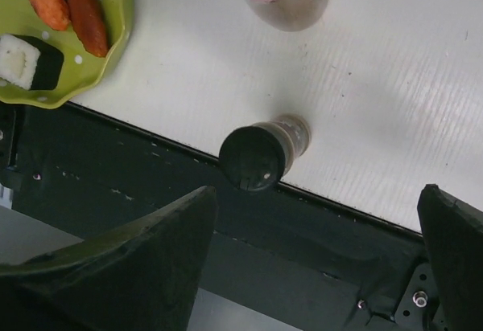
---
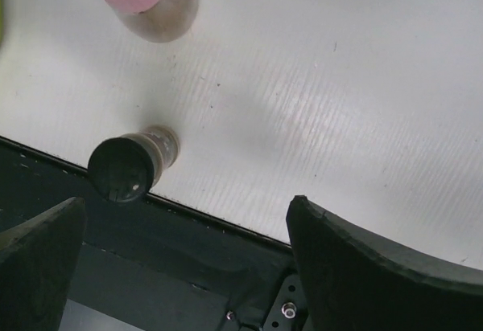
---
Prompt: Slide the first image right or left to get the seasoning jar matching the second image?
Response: Left.

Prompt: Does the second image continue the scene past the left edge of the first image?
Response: No.

